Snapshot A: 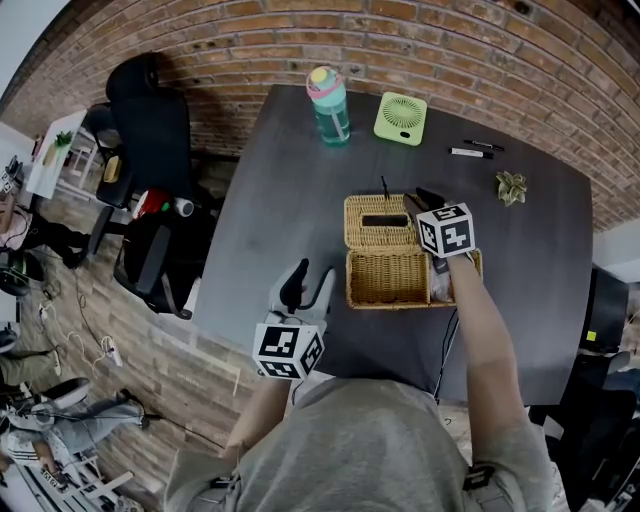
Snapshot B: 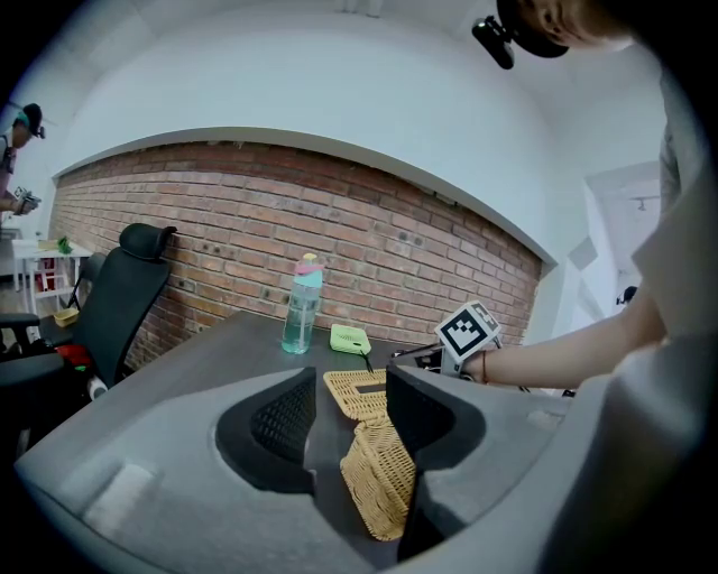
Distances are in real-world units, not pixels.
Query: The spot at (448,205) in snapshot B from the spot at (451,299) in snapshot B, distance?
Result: 17.7 inches.
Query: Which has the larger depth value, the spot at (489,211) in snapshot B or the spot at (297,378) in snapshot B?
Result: The spot at (489,211) in snapshot B.
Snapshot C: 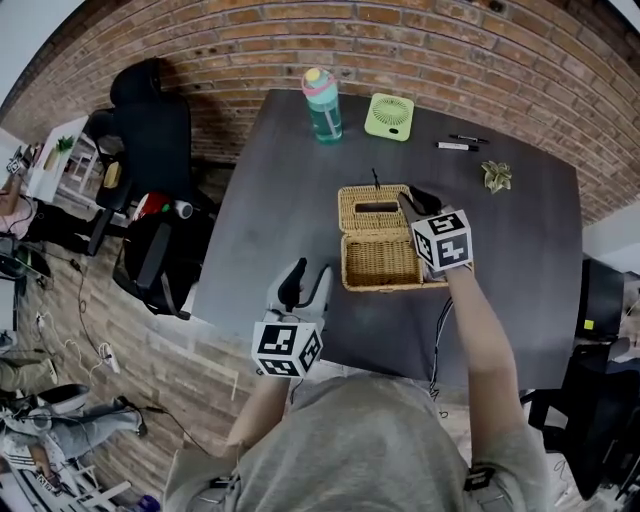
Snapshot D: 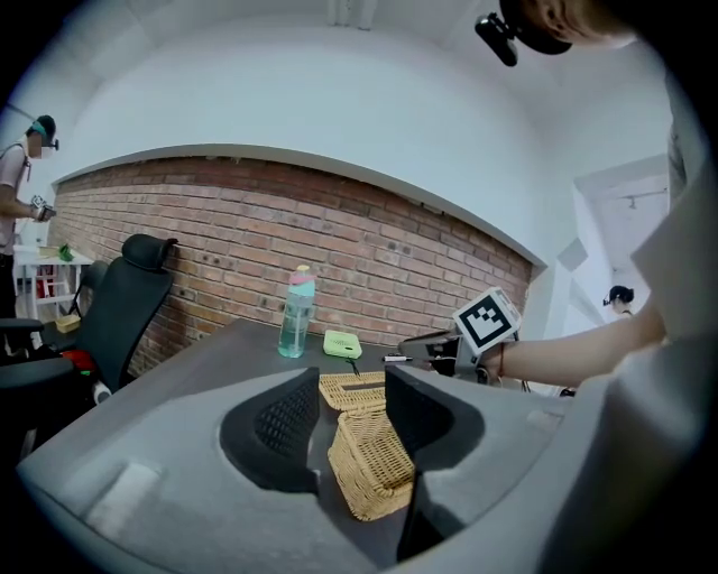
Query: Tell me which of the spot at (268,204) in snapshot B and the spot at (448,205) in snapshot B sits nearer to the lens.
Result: The spot at (268,204) in snapshot B.
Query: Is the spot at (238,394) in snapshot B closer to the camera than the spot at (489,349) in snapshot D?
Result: Yep.
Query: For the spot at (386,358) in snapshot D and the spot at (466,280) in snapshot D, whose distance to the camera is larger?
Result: The spot at (466,280) in snapshot D.
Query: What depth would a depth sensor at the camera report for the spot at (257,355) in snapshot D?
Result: 16.5 inches.
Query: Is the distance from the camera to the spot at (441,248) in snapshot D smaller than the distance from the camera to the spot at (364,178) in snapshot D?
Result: Nope.
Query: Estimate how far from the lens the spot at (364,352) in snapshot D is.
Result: 25.1 inches.
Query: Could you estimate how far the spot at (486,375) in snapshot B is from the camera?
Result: 8.0 inches.
